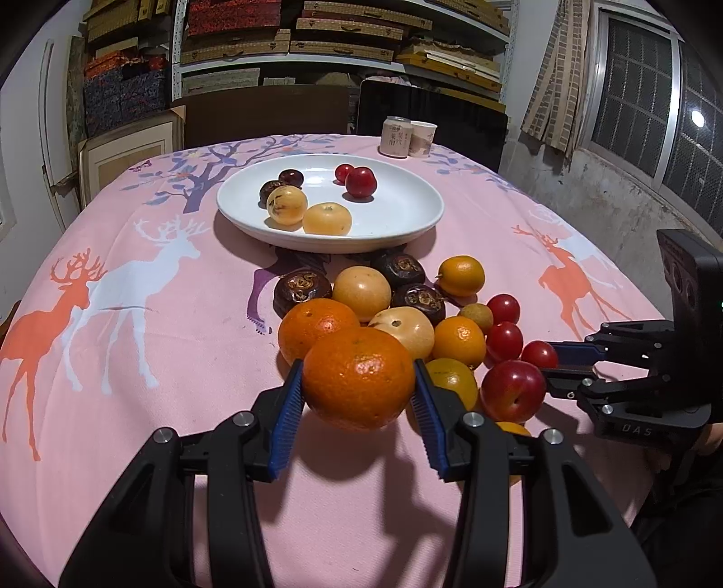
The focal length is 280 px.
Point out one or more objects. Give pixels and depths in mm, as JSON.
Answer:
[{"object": "white plate", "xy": [407, 217], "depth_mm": 309}, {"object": "red plum", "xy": [513, 391], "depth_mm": 130}, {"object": "pink deer tablecloth", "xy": [136, 339], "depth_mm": 142}, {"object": "large orange", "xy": [358, 378], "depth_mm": 93}]

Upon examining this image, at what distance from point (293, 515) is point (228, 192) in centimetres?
30.7

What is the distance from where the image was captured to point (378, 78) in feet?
3.727

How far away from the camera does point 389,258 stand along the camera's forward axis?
0.731 feet

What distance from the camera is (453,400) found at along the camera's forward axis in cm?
8.7

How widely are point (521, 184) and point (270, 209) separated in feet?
5.895

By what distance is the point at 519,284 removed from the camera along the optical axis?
0.254 meters

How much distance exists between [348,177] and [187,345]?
0.854ft

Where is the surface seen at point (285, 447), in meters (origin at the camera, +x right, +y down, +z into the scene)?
(-0.022, 0.046, 0.075)

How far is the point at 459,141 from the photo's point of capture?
1.372m

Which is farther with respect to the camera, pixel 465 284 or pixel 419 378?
pixel 465 284

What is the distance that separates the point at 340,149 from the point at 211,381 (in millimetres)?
555

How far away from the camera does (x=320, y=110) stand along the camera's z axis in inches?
45.29

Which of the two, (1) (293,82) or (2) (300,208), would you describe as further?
(1) (293,82)

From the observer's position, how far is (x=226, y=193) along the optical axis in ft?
0.885

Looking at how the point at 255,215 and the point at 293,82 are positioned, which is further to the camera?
the point at 293,82

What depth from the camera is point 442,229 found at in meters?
0.320

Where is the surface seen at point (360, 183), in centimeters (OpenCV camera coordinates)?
(0.4, -13.7, 31.3)
